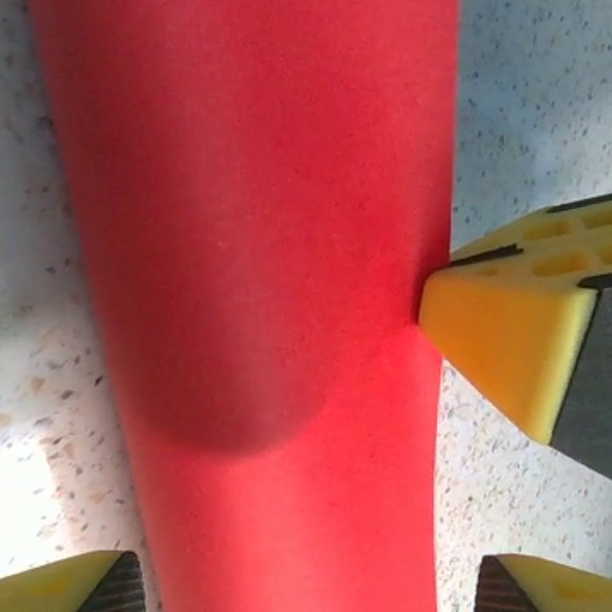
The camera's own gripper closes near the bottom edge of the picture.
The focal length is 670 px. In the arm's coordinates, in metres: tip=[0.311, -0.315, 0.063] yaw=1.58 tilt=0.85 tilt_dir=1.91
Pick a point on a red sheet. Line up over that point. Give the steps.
Red sheet: pixel (252, 84)
Spot straight below the gripper: (139, 491)
Error right in the image ≈ 0.011 m
Error up in the image ≈ 0.069 m
Image right, in the arm's axes = (cos(yaw), sin(yaw)) = (cos(1.58), sin(1.58)) = (-0.009, 1.000)
Image up, in the arm's axes = (-sin(yaw), cos(yaw)) = (-1.000, -0.009)
Move = error right × image right + error up × image up = 0.011 × (-0.009, 1.000) + 0.069 × (-1.000, -0.009) = (-0.069, 0.010) m
Goal = tip + move = (0.311, -0.315) + (-0.069, 0.010) = (0.242, -0.305) m
Length of the move = √((-0.069)² + 0.010²) = 0.070 m
Lined up before moving (within 0.02 m)? 0.070 ≥ 0.02, so no
